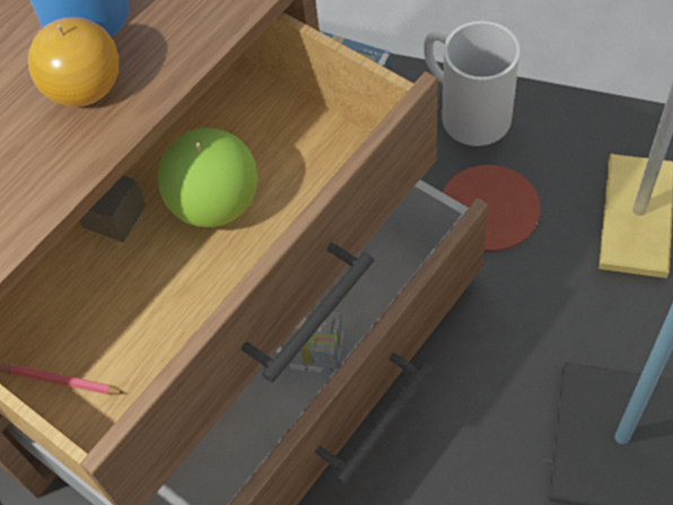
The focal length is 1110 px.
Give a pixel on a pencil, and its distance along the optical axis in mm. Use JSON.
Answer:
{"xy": [58, 379], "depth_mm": 872}

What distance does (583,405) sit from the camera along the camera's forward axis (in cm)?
98.7

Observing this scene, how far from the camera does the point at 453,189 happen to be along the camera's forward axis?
1119 mm

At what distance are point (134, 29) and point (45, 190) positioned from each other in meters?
0.16

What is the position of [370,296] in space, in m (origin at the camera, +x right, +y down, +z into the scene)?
(0.032, 0.042, 1.049)

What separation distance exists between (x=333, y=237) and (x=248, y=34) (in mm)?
176

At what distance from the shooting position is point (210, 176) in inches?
34.65

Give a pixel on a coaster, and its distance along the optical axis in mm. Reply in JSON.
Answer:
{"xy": [504, 201], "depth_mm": 1108}

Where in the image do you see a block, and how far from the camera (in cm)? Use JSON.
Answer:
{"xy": [115, 210], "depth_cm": 90.6}

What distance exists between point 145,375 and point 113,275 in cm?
9.8

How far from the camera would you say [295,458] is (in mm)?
880

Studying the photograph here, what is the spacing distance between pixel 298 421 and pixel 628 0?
1.41 metres

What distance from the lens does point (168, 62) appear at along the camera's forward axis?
0.86 m

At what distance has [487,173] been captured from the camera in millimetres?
1126

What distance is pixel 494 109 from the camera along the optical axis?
1097 millimetres

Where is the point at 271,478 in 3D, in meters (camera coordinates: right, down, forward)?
(-0.050, 0.174, 0.856)

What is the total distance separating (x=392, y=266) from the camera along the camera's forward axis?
1064 millimetres
